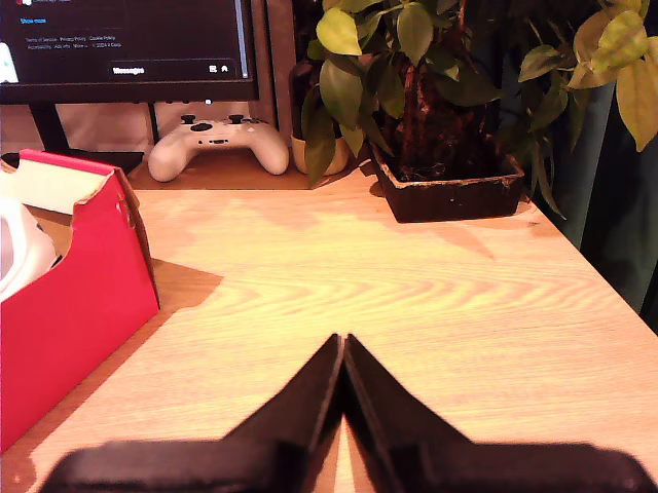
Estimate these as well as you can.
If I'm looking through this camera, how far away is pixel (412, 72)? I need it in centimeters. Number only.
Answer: 42.5
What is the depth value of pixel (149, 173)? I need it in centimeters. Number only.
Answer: 56.7
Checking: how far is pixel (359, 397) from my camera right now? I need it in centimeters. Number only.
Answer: 9.4
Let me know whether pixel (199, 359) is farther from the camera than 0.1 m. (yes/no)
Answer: yes
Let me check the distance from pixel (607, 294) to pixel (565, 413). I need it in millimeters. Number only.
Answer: 127
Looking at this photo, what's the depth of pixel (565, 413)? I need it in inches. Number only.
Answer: 10.4
